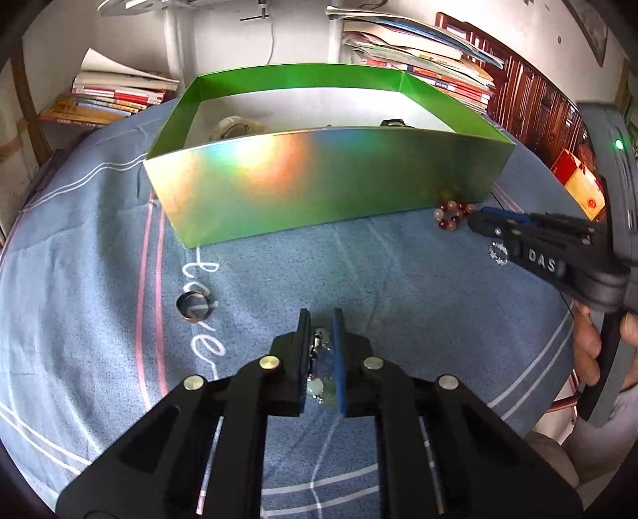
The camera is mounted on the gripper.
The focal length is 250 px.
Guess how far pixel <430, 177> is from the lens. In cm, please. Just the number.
15.7
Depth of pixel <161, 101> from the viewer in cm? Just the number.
32.0
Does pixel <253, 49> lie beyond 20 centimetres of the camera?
Yes.
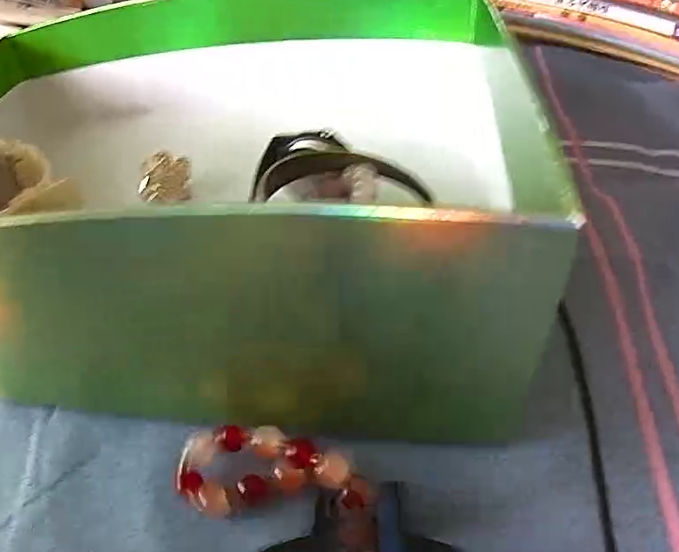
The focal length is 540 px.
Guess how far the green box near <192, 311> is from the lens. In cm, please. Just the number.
10.7
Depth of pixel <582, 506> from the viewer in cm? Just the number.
11.7
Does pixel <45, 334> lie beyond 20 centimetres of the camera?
No.
